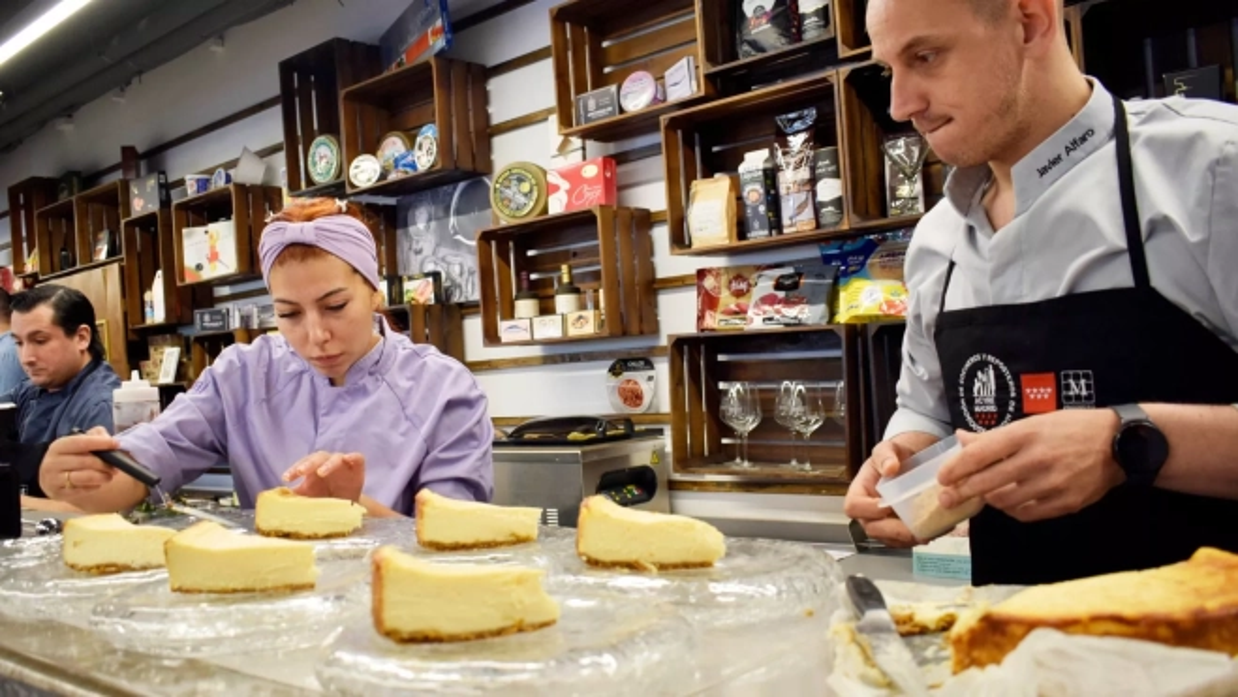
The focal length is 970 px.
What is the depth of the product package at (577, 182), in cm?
383.4
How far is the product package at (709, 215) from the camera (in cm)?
335.7
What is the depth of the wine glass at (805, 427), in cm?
323.4
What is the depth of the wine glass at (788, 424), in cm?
323.2
